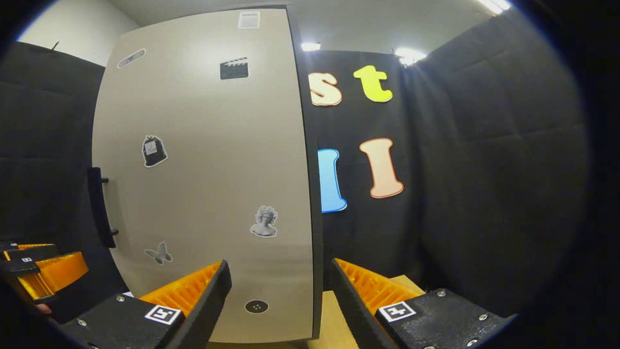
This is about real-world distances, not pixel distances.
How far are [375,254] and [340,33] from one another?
4.829 feet

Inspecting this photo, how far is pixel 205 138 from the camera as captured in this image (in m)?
0.216

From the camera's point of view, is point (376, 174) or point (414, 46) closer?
point (376, 174)

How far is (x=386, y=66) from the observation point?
1.031 m

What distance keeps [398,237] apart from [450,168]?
430mm

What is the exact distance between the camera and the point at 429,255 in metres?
0.810

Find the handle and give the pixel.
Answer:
[100, 207]

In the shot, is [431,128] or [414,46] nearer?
[431,128]

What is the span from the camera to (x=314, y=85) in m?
0.967

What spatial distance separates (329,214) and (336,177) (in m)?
0.182

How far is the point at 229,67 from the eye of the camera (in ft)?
0.705

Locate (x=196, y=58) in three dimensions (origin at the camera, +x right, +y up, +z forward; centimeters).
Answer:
(-14.7, 18.2, 20.8)

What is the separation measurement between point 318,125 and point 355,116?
0.198 metres

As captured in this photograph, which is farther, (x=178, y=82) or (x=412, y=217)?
(x=412, y=217)

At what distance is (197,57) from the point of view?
208 mm

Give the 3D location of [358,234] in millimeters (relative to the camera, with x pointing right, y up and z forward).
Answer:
(222, -298, 862)

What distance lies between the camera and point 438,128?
2.776ft

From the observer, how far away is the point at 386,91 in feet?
3.271
